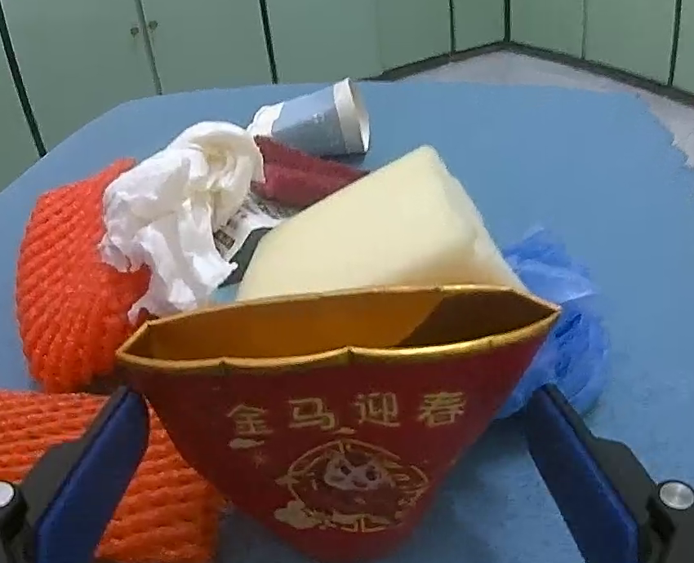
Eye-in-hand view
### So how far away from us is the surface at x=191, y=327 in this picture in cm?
11.9 cm

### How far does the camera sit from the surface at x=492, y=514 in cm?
14.0 cm

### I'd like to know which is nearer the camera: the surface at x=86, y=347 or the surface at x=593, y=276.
the surface at x=86, y=347

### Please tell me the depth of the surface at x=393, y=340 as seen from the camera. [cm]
11.3 cm

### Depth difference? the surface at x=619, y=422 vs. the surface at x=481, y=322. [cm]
4.8 cm

